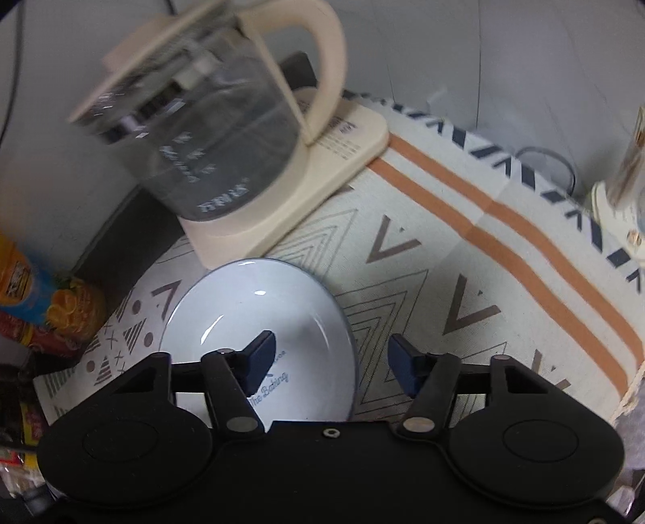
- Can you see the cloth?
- yes
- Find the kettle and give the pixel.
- (210,133)
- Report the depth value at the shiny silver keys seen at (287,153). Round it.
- The camera can't see the shiny silver keys from here.
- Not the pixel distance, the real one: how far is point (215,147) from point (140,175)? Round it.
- 7 centimetres
